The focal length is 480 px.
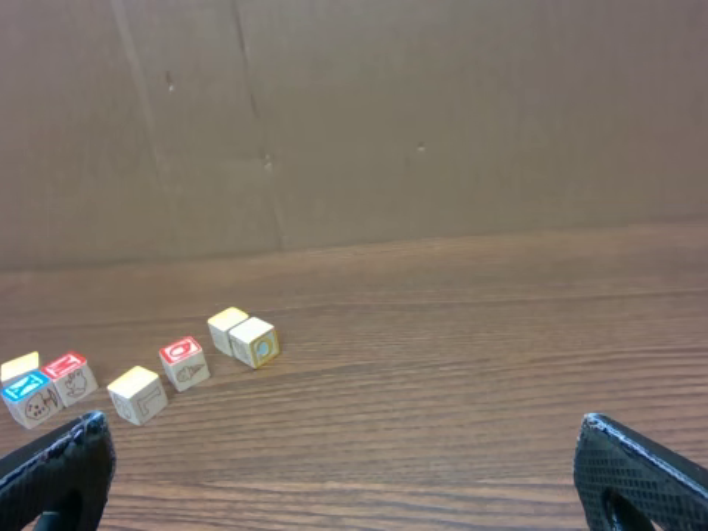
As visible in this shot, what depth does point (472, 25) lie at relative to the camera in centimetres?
51.9

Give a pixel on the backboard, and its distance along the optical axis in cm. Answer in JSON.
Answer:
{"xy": [465, 120], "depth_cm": 56.2}

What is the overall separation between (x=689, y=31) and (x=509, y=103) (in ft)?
0.618

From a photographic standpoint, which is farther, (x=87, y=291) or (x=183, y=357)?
(x=87, y=291)

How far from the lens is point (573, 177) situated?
58.0 cm

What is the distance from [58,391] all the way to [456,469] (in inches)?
12.88

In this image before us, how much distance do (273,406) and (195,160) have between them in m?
0.370

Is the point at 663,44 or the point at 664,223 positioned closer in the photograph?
the point at 663,44

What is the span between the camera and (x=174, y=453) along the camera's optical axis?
1.123 ft

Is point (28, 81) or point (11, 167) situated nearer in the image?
point (28, 81)

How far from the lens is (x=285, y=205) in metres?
0.627

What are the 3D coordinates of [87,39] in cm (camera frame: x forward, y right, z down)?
(55.9, -31.9, -27.1)

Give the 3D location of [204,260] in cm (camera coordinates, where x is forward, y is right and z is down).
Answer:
(65.4, -20.7, -0.7)

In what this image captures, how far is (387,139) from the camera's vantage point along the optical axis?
22.81 inches

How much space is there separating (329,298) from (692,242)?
0.404 m

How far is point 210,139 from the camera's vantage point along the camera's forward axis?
598 mm

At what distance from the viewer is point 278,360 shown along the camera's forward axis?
1.407 feet

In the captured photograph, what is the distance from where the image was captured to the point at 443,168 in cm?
58.8
